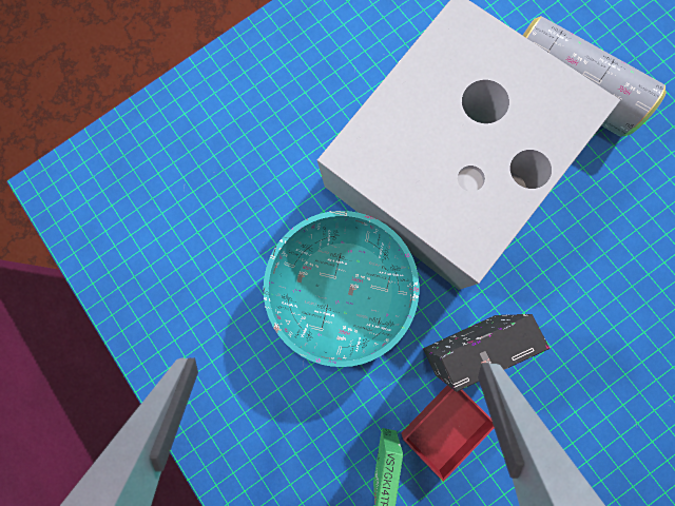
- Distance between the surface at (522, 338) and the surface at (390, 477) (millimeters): 142
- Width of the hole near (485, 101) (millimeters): 39
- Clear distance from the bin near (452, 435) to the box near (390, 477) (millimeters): 5
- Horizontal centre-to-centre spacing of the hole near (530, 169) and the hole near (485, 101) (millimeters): 68
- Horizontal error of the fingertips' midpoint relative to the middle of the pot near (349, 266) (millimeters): 44
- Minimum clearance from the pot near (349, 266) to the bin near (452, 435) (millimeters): 66
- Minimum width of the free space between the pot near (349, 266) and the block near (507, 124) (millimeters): 4
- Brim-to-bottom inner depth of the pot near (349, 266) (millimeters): 54
